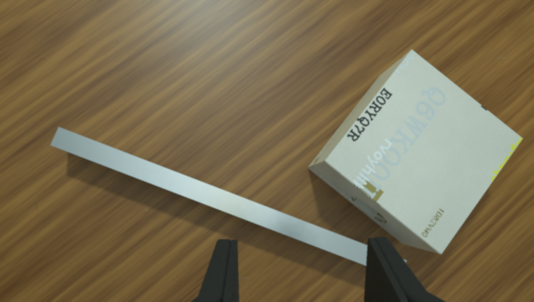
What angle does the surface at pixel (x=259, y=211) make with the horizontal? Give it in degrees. 0
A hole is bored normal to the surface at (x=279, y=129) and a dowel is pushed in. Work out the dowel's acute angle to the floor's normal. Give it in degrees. 0
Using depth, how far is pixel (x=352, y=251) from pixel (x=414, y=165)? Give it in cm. 5
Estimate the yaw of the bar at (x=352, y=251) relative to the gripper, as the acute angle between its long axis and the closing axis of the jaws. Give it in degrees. 22
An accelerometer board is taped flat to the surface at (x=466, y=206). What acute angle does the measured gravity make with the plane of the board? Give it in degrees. 90
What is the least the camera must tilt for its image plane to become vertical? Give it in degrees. 82
